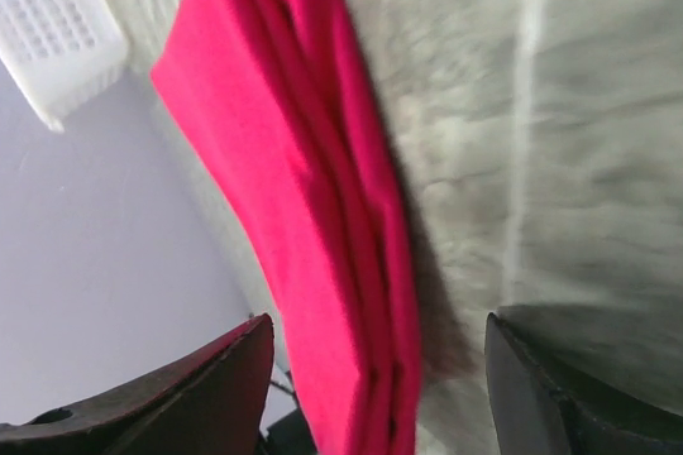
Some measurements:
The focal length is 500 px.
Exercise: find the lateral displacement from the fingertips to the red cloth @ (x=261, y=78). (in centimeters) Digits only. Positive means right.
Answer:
-3
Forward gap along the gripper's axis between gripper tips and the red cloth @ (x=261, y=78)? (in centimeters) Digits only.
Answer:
5
